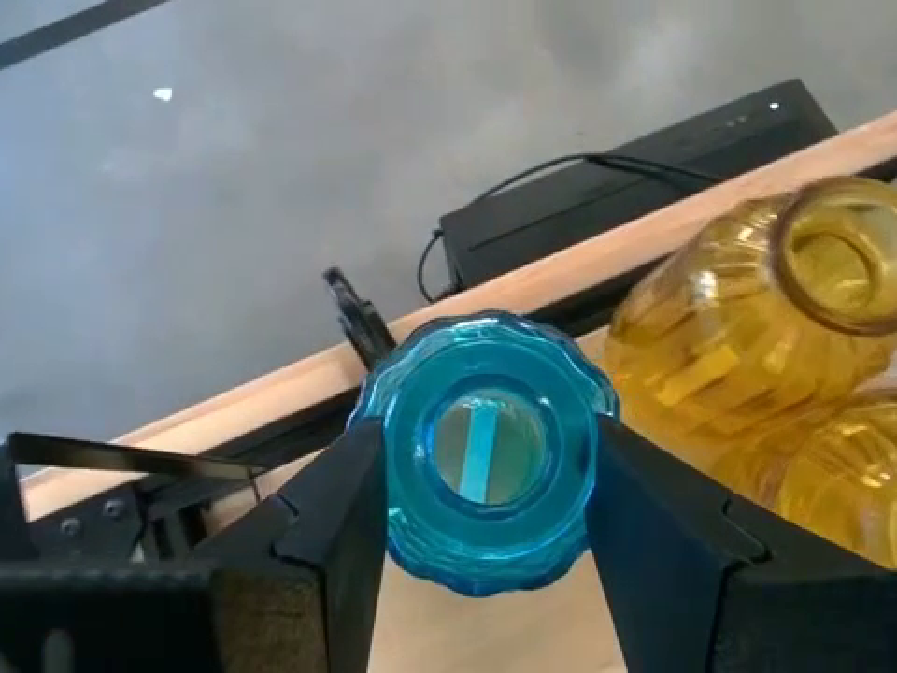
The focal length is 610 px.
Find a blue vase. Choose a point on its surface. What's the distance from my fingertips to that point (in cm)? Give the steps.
Where the fingertips would meet: pixel (493, 447), depth ≈ 11.0 cm
Blue vase: pixel (490, 393), depth ≈ 10.3 cm
Ahead = object depth − fingertip depth = 10.3 − 11.0 = -0.7 cm
Right of the fingertips ≈ -0.1 cm
Down from the fingertips ≈ -1.0 cm
Distance = √(ahead² + right² + down²) = √((-0.7)² + (-0.1)² + (-1.0)²) = 1.2 cm
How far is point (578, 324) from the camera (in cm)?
25.7
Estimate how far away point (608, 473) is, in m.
0.087
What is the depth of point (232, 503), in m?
0.275
